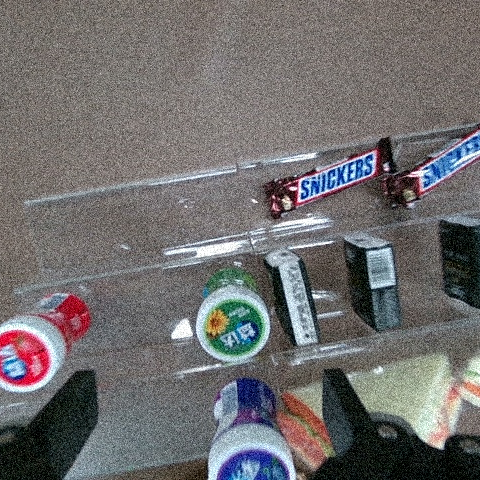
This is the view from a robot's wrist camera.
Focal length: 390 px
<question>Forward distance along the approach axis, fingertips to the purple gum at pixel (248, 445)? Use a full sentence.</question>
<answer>The forward offset of the purple gum at pixel (248, 445) from the gripper's fingertips along the tool axis is 0.069 metres.</answer>
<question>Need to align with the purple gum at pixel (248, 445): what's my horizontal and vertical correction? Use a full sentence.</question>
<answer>For the TCP to aim directly at the purple gum at pixel (248, 445), the required in-plane correction is 0.016 metres to the right and 0.082 metres down.</answer>
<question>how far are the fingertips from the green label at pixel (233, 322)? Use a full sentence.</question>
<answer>The straight-line distance between the gripper tips and the green label at pixel (233, 322) is 0.130 metres.</answer>
